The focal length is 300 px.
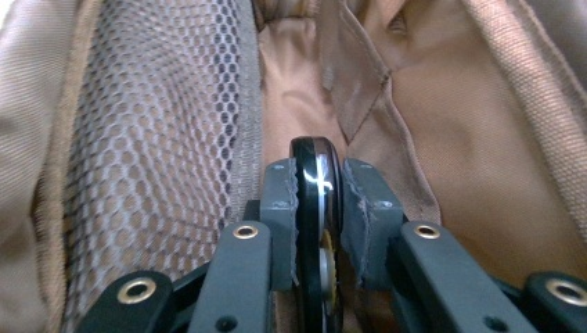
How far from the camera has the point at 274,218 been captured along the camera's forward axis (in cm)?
7.8

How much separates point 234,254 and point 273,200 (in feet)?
0.067

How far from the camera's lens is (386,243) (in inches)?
3.12

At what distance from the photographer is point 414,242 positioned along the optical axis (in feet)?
0.223

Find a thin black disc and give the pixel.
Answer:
(316,167)

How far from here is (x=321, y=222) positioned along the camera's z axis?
0.301 feet

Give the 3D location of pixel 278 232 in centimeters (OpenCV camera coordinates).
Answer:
(-0.3, 1.7, 7.9)

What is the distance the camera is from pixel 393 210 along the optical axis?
0.077 meters

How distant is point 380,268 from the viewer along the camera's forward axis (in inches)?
3.17

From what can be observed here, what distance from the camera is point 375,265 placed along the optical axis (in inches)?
3.16

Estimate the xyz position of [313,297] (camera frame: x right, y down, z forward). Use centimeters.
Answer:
(0.6, 3.8, 8.8)

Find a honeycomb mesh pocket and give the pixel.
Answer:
[152, 139]

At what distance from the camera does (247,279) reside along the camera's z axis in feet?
0.189
